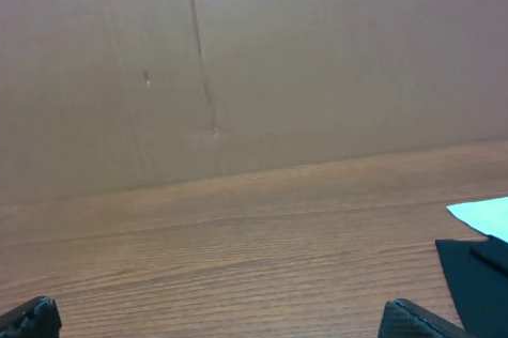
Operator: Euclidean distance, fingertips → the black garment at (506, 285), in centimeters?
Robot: approximately 33 centimeters
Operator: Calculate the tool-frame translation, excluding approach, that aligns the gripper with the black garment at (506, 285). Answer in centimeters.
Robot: right: 25 centimeters, then down: 13 centimeters
